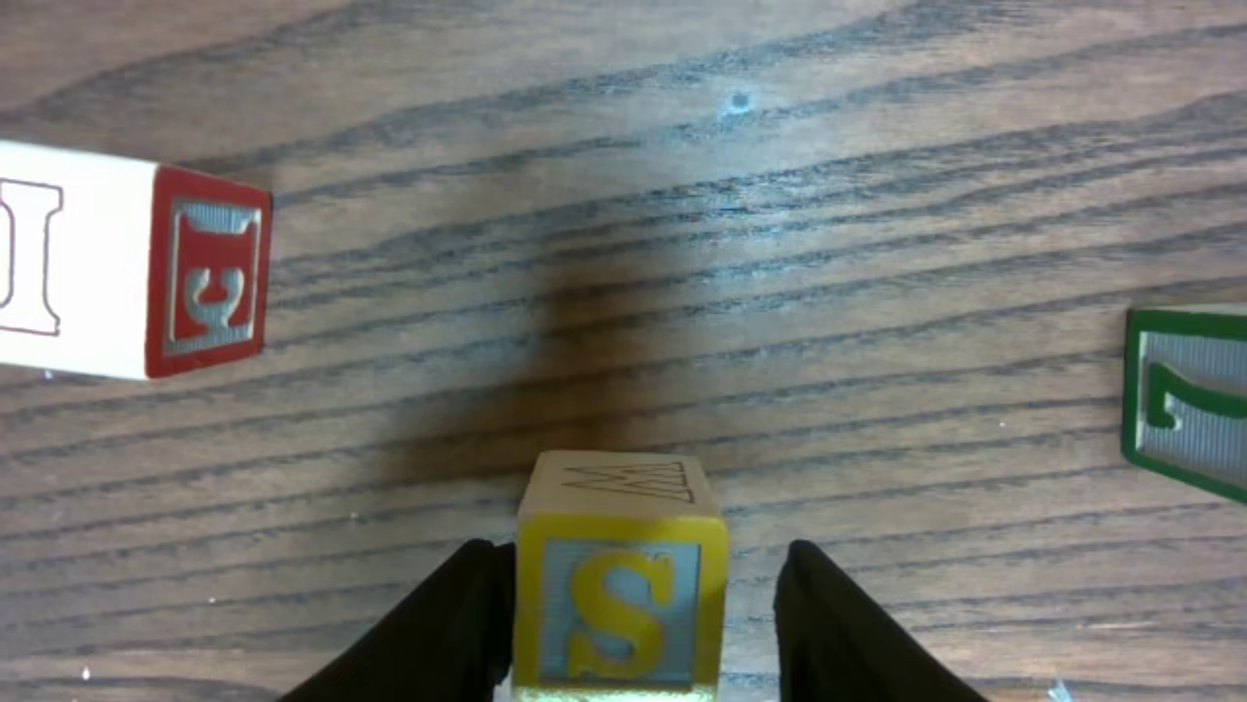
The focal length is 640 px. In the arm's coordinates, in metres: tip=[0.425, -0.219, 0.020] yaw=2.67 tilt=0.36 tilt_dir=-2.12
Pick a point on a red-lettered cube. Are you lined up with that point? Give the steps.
Red-lettered cube: at (131, 234)
Where the gripper would land: (619, 576)
Error right in the image ≈ -0.064 m
Error up in the image ≈ 0.049 m
Image right, in the arm's axes = (cos(yaw), sin(yaw)) = (cos(2.67), sin(2.67)) = (-0.891, 0.454)
Image up, in the arm's axes = (-sin(yaw), cos(yaw)) = (-0.454, -0.891)
Move = error right × image right + error up × image up = -0.064 × (-0.891, 0.454) + 0.049 × (-0.454, -0.891) = (0.035, -0.073) m
Target = tip + move = (0.425, -0.219) + (0.035, -0.073) = (0.460, -0.292) m
Distance to move = √(0.035² + (-0.073)²) = 0.081 m
Lined up (within 0.02 m)? 0.081 ≥ 0.02, so no
